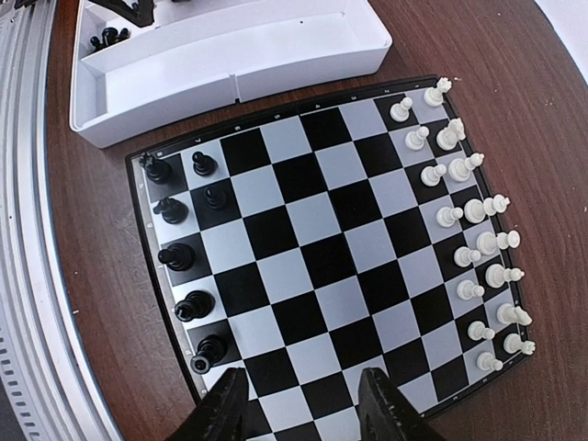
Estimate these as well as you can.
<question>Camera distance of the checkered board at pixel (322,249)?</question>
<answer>21.6 cm</answer>
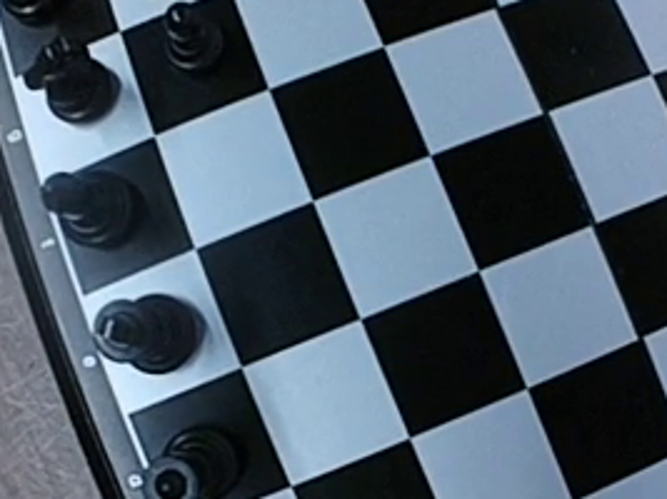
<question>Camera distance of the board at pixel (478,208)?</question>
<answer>20.9 cm</answer>
